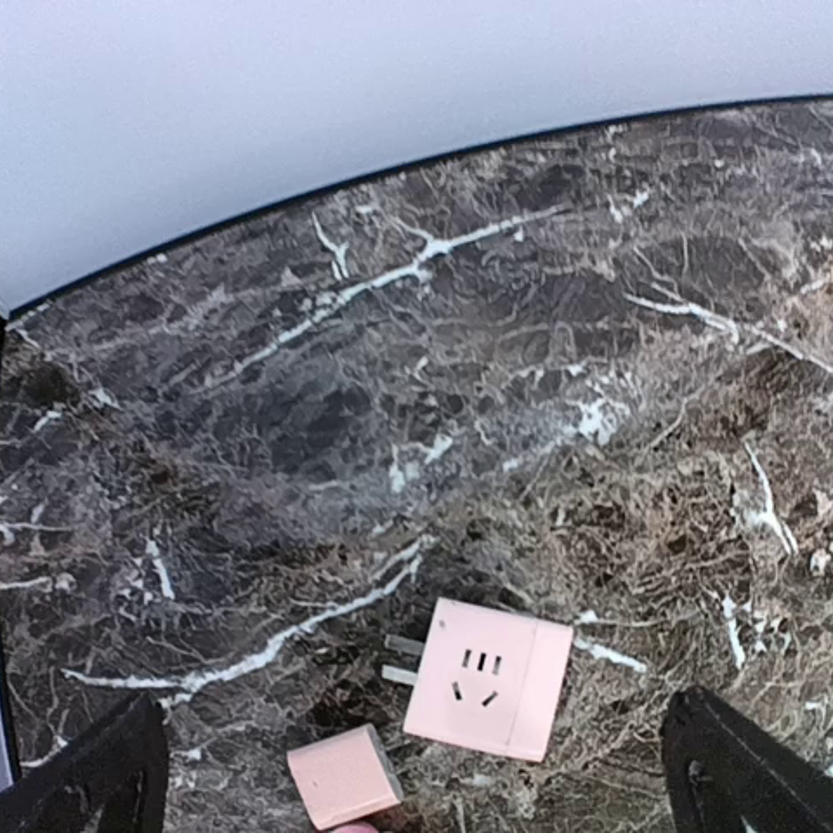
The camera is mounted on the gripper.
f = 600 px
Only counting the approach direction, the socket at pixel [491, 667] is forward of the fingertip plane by 103 mm.
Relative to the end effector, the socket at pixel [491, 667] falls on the right.
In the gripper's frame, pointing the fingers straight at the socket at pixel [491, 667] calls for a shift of 30 mm right and 96 mm down.
